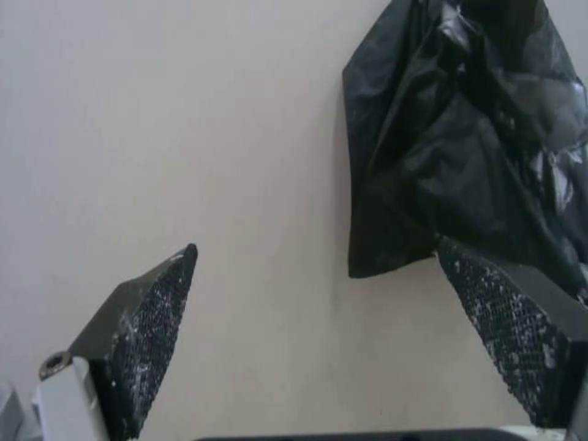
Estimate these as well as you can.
Q: How far does the spot at (x=275, y=217) sit from the spot at (x=65, y=276) (inches)? Roughly is fine.
A: 13 inches
Q: depth from camera for the spot at (x=275, y=217)
Measure in inches. Roughly is fine.
A: 19 inches
Q: Quick one: depth of the spot at (x=330, y=177) (inches)? Roughly is fine.
A: 19 inches
Q: Find the distance between the spot at (x=17, y=88) and the camera. Measure in inches. Roughly is fine.
A: 15 inches
Q: Could you estimate how far the spot at (x=342, y=241) is from the camera (inches)? Roughly is fine.
A: 20 inches
